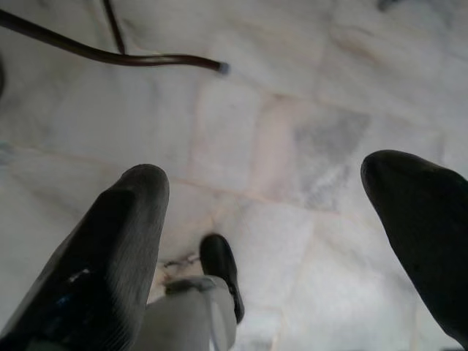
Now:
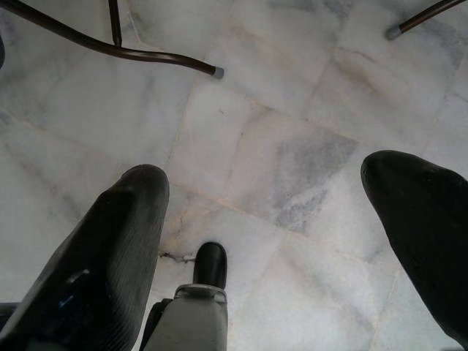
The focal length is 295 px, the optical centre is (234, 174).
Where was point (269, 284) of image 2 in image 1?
[310, 266]
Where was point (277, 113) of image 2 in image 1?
[288, 99]
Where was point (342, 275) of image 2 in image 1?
[378, 245]
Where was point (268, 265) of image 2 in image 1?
[306, 248]
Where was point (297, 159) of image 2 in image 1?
[316, 140]
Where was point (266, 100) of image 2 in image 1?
[275, 88]
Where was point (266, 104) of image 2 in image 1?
[275, 91]
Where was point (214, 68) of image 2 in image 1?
[218, 63]
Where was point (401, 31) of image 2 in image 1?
[392, 1]
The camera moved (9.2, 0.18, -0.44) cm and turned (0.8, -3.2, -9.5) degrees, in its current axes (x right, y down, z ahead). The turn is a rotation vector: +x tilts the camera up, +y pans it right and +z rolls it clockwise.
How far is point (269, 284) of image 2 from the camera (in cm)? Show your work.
Match in image 1: (310, 266)
Lens distortion: small
With the camera's turn undone = (310, 266) rotated by (-0.8, 3.2, 9.5) degrees = (311, 285)
Disparity in x = 311 - 269 = 42 px
Pixels from centre = 311 - 234 = 77 px
Depth = (focal length · move right - pixels from centre · move ahead) / disparity = (295 · 9.2 - 77 · (-0.44)) / 42 = (2714 - (-33.88)) / 42 = 2747.88 / 42 = 65.4 cm
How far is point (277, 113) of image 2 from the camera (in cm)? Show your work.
Match in image 1: (288, 99)
Lens distortion: small
With the camera's turn undone = (288, 99) rotated by (-0.8, 3.2, 9.5) degrees = (316, 114)
Disparity in x = 316 - 277 = 39 px
Pixels from centre = 316 - 234 = 82 px
Depth = (focal length · move right - pixels from centre · move ahead) / disparity = (295 · 9.2 - 82 · (-0.44)) / 39 = (2714 - (-36.08)) / 39 = 2750.08 / 39 = 70.5 cm
